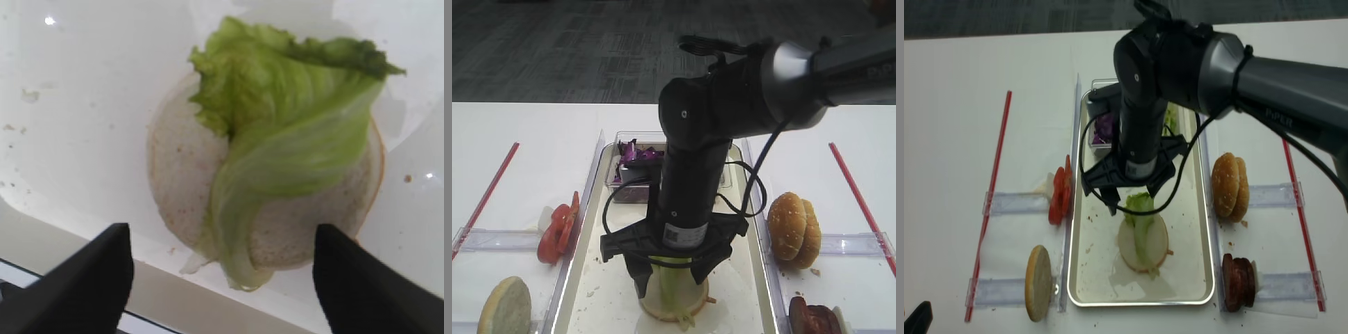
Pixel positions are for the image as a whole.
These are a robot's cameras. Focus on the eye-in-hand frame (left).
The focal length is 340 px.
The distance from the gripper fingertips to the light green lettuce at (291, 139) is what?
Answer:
Approximately 4.7 cm.
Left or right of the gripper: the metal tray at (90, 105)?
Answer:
I'm going with left.
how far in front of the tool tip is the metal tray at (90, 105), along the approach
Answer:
Approximately 4.8 cm.
